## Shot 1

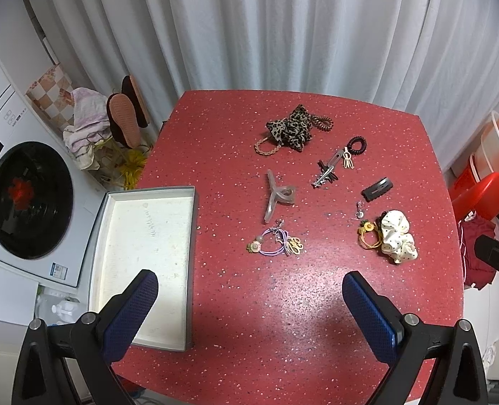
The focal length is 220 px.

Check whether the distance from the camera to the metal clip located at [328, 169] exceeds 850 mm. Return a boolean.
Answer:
false
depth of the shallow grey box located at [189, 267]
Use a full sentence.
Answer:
The shallow grey box located at [189, 267] appears at a camera distance of 337 mm.
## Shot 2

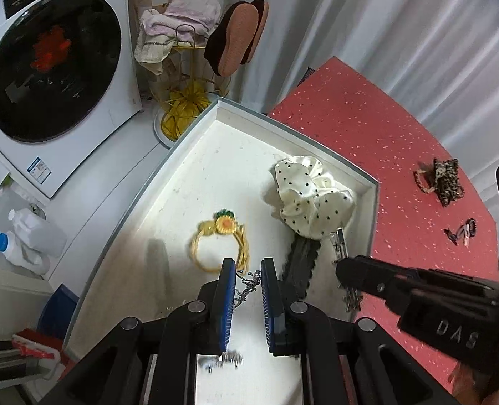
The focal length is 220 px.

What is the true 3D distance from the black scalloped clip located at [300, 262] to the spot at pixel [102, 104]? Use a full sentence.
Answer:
From the black scalloped clip located at [300, 262] to the spot at pixel [102, 104] it is 863 mm.
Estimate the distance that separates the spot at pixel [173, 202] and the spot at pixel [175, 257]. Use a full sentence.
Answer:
The spot at pixel [173, 202] and the spot at pixel [175, 257] are 52 mm apart.
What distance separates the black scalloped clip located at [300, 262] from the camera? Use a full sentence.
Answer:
From the viewpoint of this photo, the black scalloped clip located at [300, 262] is 192 mm away.
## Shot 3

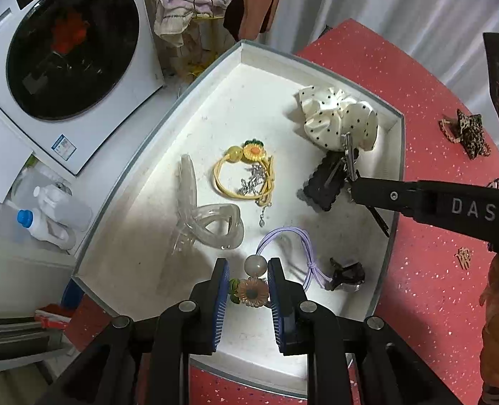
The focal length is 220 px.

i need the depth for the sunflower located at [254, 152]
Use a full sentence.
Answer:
Along the camera's viewing axis, the sunflower located at [254, 152] is 179 mm out.
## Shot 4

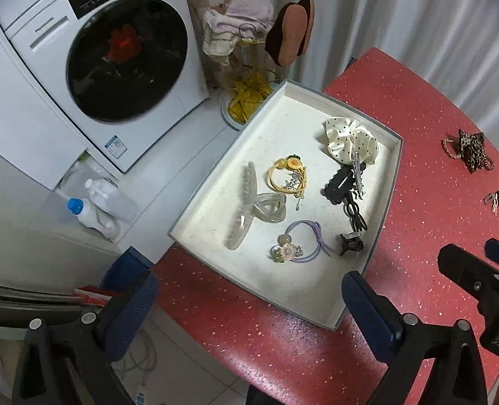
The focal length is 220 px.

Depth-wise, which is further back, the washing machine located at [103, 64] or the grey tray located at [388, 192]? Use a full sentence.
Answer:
Checking the washing machine located at [103, 64] against the grey tray located at [388, 192], the farther from the camera turns out to be the washing machine.
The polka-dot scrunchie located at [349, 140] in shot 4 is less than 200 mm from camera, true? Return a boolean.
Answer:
false
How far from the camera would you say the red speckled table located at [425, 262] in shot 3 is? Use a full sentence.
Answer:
The red speckled table located at [425, 262] in shot 3 is at a depth of 176 mm.
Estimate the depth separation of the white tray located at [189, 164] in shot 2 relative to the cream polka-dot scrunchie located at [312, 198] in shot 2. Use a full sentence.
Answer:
How much farther the white tray located at [189, 164] in shot 2 is than the cream polka-dot scrunchie located at [312, 198] in shot 2 from the camera: 33 mm.
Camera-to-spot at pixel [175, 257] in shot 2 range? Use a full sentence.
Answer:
The camera is separated from the spot at pixel [175, 257] in shot 2 by 178 mm.
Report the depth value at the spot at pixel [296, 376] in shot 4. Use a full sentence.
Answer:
Along the camera's viewing axis, the spot at pixel [296, 376] in shot 4 is 194 mm out.
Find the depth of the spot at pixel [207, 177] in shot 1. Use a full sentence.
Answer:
The distance between the lens and the spot at pixel [207, 177] in shot 1 is 448 mm.
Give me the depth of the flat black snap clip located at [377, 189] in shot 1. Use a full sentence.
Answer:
The flat black snap clip located at [377, 189] in shot 1 sits 400 mm from the camera.
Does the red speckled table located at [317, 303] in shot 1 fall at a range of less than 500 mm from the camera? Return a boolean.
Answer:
true
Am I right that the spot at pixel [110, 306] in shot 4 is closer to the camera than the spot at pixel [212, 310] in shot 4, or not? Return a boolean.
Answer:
true
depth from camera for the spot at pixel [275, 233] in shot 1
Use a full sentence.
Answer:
In camera coordinates, the spot at pixel [275, 233] in shot 1 has a depth of 378 mm.
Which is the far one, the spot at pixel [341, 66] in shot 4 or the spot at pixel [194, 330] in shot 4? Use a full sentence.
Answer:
Looking at the spot at pixel [341, 66] in shot 4 and the spot at pixel [194, 330] in shot 4, the one further back is the spot at pixel [341, 66] in shot 4.
